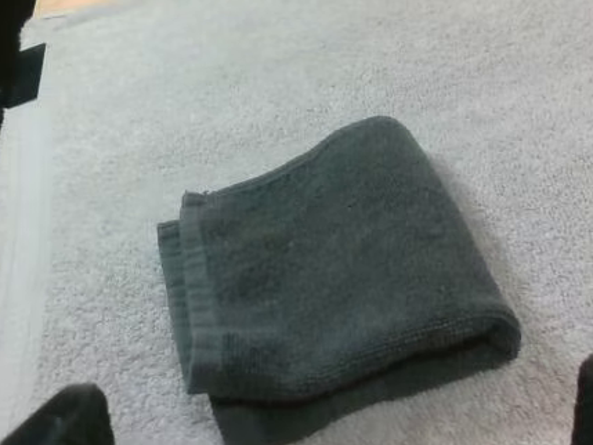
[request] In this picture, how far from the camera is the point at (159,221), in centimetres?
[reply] 47.6
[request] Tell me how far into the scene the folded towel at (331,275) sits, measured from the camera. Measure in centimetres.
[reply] 38.4
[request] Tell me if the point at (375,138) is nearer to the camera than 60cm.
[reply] yes
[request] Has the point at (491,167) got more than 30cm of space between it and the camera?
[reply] yes
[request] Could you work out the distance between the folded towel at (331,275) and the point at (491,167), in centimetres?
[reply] 10.8
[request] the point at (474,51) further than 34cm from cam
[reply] yes
